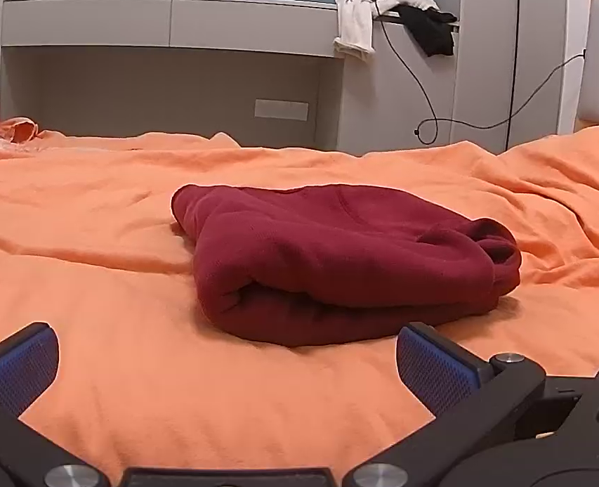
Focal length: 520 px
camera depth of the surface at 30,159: 64.7 centimetres.
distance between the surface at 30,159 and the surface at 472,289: 58.7 centimetres.
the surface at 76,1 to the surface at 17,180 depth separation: 124.1 centimetres.
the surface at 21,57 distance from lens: 202.9 centimetres.
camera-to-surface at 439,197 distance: 69.9 centimetres.
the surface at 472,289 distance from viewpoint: 34.5 centimetres.
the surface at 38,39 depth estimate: 183.3 centimetres.
